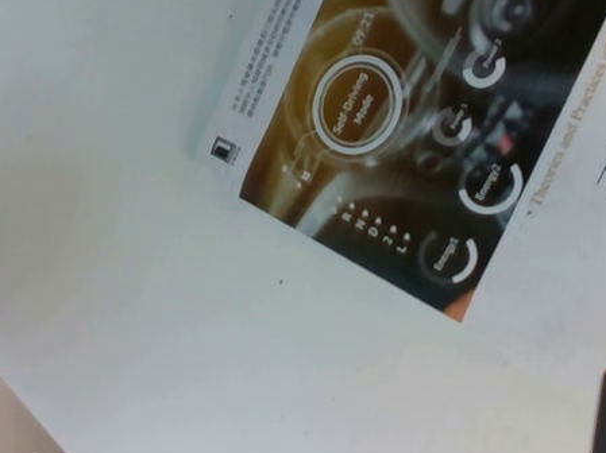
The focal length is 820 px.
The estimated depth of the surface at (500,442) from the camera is 26 cm.
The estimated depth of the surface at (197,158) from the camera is 35 cm.
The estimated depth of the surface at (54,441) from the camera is 40 cm.
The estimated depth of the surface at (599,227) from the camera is 25 cm.
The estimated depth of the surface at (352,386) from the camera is 30 cm.
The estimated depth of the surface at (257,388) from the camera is 33 cm.
